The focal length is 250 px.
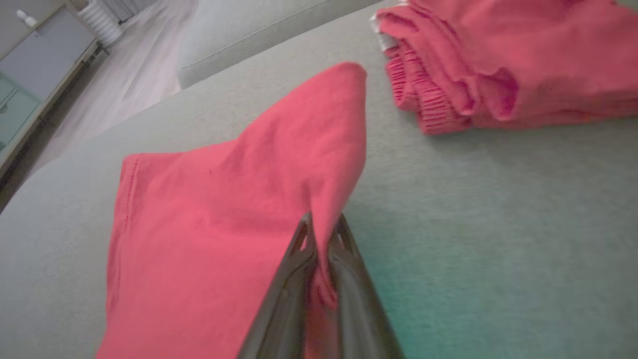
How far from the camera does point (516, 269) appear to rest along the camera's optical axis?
0.129m

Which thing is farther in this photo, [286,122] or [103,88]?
[103,88]

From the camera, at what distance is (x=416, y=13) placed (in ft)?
0.573

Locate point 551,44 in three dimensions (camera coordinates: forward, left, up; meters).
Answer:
(0.148, -0.149, 0.099)

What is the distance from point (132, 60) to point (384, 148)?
8.655ft

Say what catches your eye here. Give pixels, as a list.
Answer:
- cloth (224, 199)

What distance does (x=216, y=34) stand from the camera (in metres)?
0.527

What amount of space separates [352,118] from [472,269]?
4.34 inches

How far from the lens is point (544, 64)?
5.57 inches

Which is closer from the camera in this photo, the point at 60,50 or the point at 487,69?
the point at 487,69

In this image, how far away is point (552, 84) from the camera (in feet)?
0.381

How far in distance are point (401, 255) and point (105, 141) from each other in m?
0.473

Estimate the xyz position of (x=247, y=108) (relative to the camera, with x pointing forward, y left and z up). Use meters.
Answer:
(0.266, 0.077, 0.098)

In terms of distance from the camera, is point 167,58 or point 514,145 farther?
point 167,58

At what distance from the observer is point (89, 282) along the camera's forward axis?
22.8 centimetres

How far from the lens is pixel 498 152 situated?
0.517ft

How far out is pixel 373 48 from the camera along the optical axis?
250 millimetres

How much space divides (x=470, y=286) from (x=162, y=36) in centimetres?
271.4
